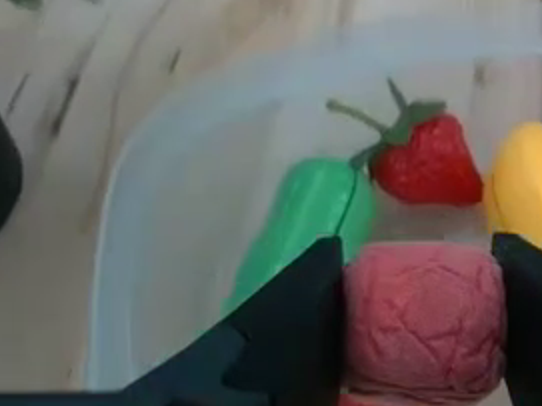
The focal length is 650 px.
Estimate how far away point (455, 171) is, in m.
0.194
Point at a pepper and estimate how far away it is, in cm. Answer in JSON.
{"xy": [323, 205], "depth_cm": 18.1}
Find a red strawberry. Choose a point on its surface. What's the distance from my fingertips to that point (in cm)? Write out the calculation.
Where the fingertips would meet: at (414, 266), depth ≈ 11.0 cm
Red strawberry: at (421, 159), depth ≈ 19.2 cm
Ahead = object depth - fingertip depth = 19.2 - 11.0 = 8.2 cm
Right of the fingertips ≈ 1.0 cm
Down from the fingertips ≈ -1.7 cm
Distance = sqrt(ahead^2 + right^2 + down^2) = sqrt(8.2^2 + 1.0^2 + (-1.7)^2) = 8.4 cm
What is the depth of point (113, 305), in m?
0.205
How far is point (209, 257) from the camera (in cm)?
21.3
